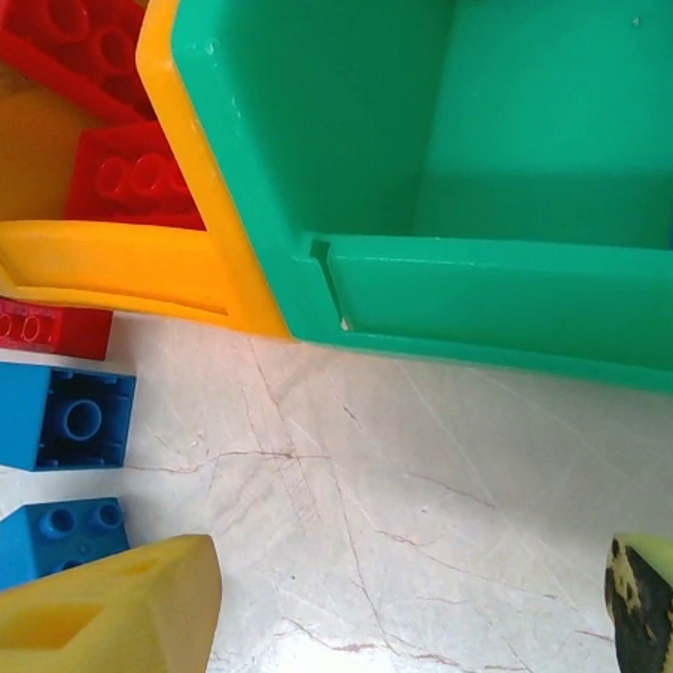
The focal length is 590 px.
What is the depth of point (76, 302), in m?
0.169
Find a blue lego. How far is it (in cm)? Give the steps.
Position in the image: (40, 417)
Edge pixels: (42, 470), (54, 368)
Apparent size = √((54 - 42)² + (470 - 368)²) = 103 px
True size ≈ 3.1 cm
Distance = focal length × true size / apparent size = 590 × 3.1 / 103 = 17.8 cm
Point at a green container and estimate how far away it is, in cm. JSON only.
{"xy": [450, 164], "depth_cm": 15.5}
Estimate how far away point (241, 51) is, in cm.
9.3
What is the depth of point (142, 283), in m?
0.150
